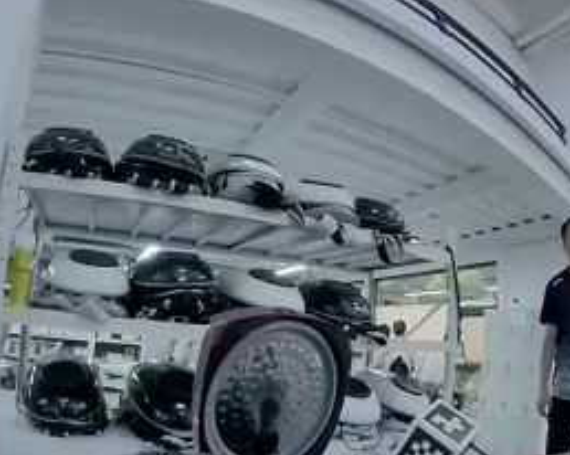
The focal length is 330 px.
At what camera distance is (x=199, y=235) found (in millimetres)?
1560

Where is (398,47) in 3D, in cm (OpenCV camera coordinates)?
(64.2, -95.2, 183.1)

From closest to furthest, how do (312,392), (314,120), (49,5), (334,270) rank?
(312,392) → (49,5) → (334,270) → (314,120)

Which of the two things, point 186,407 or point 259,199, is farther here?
point 259,199

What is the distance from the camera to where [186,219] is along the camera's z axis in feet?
4.312

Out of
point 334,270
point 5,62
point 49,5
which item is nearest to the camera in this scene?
point 5,62

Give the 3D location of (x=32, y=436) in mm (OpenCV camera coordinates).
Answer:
(-783, 680, 730)

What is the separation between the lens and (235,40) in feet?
4.845

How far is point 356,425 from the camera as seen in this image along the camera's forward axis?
4.274ft

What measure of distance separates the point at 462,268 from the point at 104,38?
18.370ft

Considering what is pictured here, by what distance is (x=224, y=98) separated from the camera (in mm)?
2229

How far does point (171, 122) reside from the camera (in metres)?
2.427

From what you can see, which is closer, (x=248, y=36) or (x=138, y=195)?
(x=138, y=195)

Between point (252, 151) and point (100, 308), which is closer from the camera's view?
point (100, 308)

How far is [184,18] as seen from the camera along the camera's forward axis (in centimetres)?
130.0

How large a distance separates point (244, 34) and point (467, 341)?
5.343 metres

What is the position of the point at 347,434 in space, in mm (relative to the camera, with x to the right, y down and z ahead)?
(309, 820, 1272)

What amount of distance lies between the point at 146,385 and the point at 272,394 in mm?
826

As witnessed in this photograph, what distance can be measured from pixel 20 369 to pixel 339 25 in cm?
217.2

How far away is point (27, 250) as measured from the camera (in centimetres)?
79.6

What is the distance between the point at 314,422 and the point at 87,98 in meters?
2.361

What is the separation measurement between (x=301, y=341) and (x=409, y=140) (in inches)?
103.84

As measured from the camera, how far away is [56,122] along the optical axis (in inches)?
85.05
